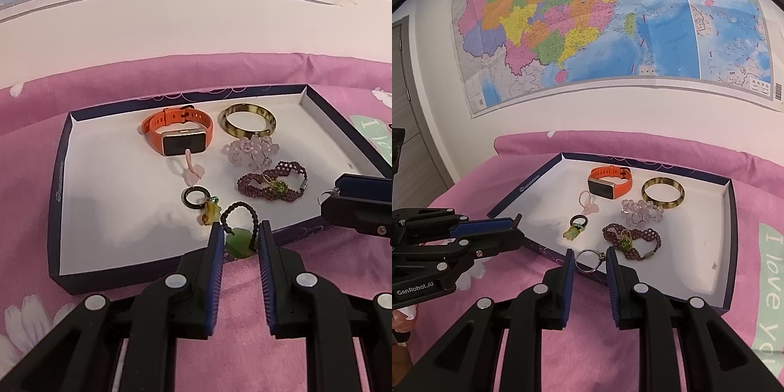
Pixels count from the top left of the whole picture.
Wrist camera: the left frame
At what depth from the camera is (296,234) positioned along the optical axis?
18.2 centimetres

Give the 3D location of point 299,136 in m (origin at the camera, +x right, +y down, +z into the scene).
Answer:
(0.115, -0.065, 0.276)

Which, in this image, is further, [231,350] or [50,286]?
[50,286]

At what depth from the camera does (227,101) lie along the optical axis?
0.966ft

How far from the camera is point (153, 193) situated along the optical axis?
22.5 centimetres

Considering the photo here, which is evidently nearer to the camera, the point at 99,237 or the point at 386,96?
the point at 99,237

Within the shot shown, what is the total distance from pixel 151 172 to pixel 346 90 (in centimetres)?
32.6

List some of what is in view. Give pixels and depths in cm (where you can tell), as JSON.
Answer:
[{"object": "orange watch", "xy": [178, 132], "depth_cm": 23.8}, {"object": "amber bangle", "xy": [248, 120]}, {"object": "pink ring", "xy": [189, 171]}, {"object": "dark cord", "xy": [255, 220]}, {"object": "purple beaded bracelet", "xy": [273, 182]}]

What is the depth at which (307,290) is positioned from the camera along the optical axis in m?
0.07

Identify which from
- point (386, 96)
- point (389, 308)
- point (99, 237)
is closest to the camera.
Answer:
point (389, 308)

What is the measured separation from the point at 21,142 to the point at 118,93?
14.2 centimetres

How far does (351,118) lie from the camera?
11.85 inches

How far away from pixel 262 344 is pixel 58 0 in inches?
15.56

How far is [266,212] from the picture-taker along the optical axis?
0.21m

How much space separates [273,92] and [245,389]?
31.0cm

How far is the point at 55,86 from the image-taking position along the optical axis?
0.29 meters

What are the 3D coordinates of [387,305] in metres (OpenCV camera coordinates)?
(0.054, 0.035, 0.059)

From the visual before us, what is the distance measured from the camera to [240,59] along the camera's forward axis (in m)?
0.34
